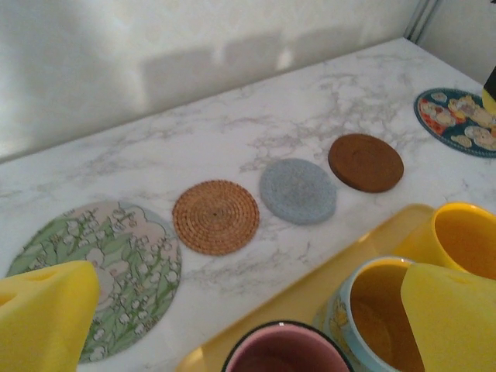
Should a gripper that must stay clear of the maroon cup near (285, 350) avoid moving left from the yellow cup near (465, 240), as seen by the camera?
yes
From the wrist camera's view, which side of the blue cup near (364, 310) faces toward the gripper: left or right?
left
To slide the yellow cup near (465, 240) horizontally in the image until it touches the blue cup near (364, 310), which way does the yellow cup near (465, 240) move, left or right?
left
